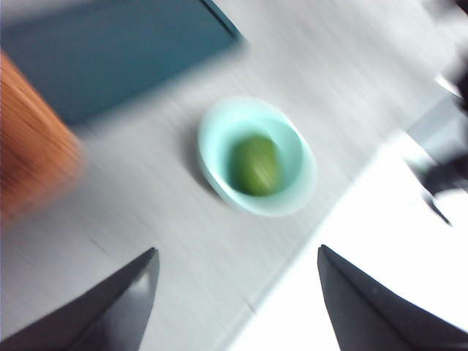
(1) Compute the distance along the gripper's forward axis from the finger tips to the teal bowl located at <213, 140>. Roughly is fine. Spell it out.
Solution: Two hundred fifty millimetres
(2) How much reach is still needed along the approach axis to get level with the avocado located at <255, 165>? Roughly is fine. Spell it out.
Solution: Two hundred twenty millimetres
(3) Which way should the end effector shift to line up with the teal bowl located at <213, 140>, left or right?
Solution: Left
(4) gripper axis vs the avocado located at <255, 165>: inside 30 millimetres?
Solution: No
